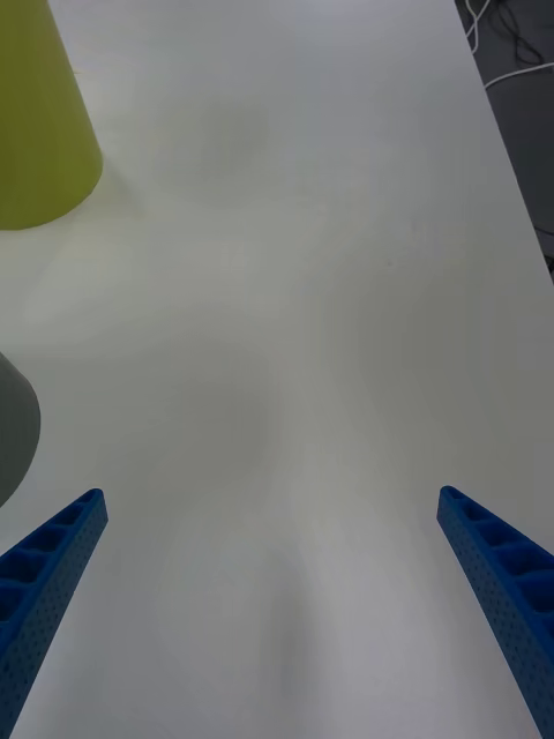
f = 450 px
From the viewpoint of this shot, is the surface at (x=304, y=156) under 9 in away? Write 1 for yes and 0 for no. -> 0
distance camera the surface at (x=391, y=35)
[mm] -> 554 mm
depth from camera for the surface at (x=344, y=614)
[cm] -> 29.7 cm
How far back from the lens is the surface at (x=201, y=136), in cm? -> 50.4 cm
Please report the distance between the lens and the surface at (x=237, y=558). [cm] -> 31.9 cm
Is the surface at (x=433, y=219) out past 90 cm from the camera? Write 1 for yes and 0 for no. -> 0
